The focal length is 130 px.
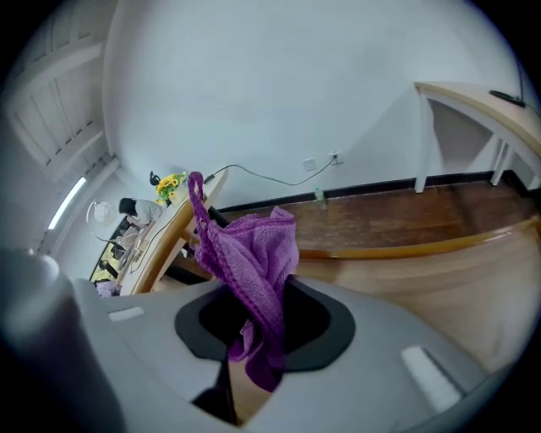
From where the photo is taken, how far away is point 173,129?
3.083 feet

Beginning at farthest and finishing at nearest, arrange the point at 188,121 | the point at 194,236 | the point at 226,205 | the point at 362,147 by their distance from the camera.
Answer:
the point at 226,205
the point at 188,121
the point at 362,147
the point at 194,236

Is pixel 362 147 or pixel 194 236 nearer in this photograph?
pixel 194 236

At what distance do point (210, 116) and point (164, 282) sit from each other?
94.89 inches

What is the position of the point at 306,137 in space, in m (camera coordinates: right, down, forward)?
(0.226, -0.475, 0.727)

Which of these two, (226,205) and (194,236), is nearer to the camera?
(194,236)

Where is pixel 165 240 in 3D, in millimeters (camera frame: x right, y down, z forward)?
(-166, 45, 163)

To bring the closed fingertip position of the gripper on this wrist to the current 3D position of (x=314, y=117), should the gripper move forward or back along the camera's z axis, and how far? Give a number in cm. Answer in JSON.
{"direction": "forward", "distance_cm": 50.3}

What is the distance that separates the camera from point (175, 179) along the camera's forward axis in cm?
56.0

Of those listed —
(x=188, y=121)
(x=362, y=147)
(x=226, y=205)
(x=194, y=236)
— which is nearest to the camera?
(x=194, y=236)

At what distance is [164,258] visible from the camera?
0.155 metres

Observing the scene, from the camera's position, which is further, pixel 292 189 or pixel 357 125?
pixel 292 189

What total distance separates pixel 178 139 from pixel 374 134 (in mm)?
1650

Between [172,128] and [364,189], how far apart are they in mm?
1812

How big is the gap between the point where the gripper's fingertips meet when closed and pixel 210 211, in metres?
0.696

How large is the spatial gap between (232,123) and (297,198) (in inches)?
32.10

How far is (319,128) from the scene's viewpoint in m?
0.655

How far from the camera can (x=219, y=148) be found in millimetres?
1011

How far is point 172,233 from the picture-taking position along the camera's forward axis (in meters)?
0.174

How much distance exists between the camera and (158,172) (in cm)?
170.6

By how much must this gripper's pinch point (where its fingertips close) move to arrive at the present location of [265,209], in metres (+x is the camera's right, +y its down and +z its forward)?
(-0.050, -0.083, 1.297)

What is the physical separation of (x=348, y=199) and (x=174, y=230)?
3.537 feet

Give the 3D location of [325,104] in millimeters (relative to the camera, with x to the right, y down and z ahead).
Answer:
(295, -579, 532)

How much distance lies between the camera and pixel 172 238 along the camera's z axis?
6.75 inches

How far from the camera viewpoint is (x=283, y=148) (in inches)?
33.23

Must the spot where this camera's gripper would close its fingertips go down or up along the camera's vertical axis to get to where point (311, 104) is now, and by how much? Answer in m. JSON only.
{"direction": "up", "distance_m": 0.647}

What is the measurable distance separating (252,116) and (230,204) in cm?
121.4
